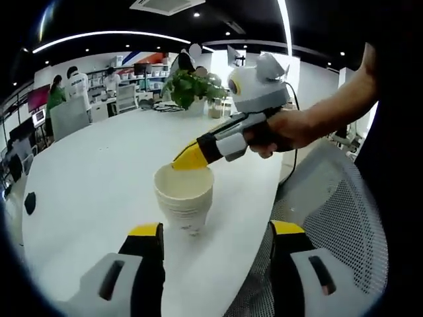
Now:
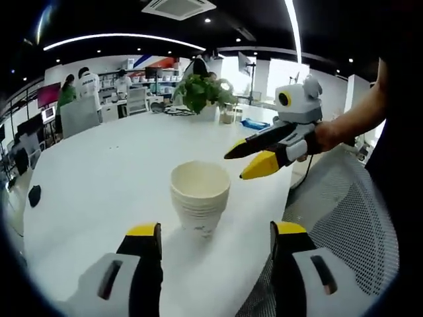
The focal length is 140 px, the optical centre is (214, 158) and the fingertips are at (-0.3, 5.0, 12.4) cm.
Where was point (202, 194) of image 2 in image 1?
[187, 196]
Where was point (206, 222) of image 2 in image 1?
[192, 221]
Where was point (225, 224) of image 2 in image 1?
[213, 221]
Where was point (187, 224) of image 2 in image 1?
[175, 225]
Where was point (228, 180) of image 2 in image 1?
[211, 179]
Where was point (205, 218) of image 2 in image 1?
[191, 218]
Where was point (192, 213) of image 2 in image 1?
[178, 214]
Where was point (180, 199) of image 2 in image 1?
[165, 202]
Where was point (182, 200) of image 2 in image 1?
[167, 202]
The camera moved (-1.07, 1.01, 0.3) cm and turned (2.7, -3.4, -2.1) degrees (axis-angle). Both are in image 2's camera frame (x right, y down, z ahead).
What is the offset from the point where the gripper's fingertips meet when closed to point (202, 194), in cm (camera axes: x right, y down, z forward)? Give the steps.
In image 1: (187, 196)
Lens distortion: small
Corrected for the turn = (187, 196) rotated by (-2.7, 3.4, 2.1) degrees = (194, 202)
Shift in x = 194 - 202 = -8 px, too small to triangulate
Depth: about 19.4 cm
Right of the camera: about -1.7 cm
Down from the camera: about 5.2 cm
Offset = (right, down, depth) - fingertips = (-1.7, 5.2, 19.4) - (-0.3, 5.0, 12.4) = (-1.4, 0.2, 7.0) cm
Is that point where the fingertips would close? no
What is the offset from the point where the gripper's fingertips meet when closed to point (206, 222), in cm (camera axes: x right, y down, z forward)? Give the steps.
In image 1: (192, 221)
Lens distortion: small
Corrected for the turn = (192, 221) rotated by (-2.7, 3.4, 2.1) degrees = (198, 228)
Shift in x = 198 - 206 = -8 px, too small to triangulate
Depth: about 16.7 cm
Right of the camera: about -1.1 cm
Down from the camera: about 8.3 cm
Offset = (right, down, depth) - fingertips = (-1.1, 8.3, 16.7) - (-0.3, 5.0, 12.4) = (-0.8, 3.3, 4.3) cm
Is that point where the fingertips would close? no
